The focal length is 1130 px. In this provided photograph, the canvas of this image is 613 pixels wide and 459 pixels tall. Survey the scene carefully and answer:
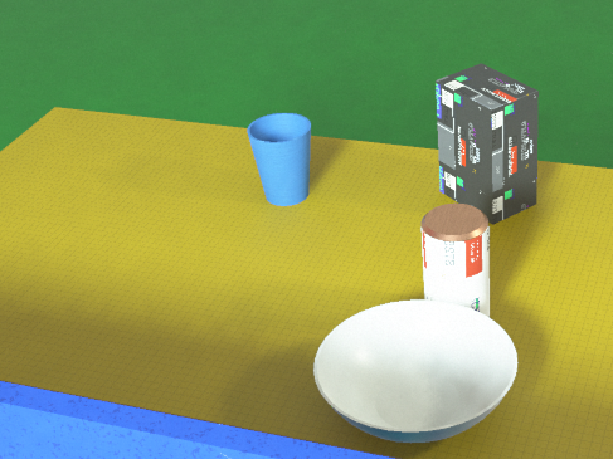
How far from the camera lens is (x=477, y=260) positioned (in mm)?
1085

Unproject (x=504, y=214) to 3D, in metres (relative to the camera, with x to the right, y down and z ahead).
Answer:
(0.230, -0.018, 1.298)

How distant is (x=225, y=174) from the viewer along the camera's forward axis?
145.5 cm

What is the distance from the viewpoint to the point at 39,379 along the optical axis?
45.06 inches

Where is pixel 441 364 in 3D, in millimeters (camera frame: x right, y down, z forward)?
(131, 131, 1086)

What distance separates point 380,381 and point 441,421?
3.18 inches

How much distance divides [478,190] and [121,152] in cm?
50.9

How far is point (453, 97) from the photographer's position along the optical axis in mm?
1268

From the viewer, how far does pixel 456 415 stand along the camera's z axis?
1.029 m

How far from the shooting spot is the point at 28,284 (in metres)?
1.287

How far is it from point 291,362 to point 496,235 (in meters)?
0.304

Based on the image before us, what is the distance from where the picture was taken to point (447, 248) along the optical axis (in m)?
1.072

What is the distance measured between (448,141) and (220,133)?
1.220 ft

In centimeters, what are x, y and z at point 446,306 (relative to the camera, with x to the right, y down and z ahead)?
(13.6, 7.5, 109.2)

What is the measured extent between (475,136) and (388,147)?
0.753 feet

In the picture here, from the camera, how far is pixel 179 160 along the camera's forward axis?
1.498m

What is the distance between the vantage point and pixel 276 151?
132.3cm

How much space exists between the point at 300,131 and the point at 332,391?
43.5 cm
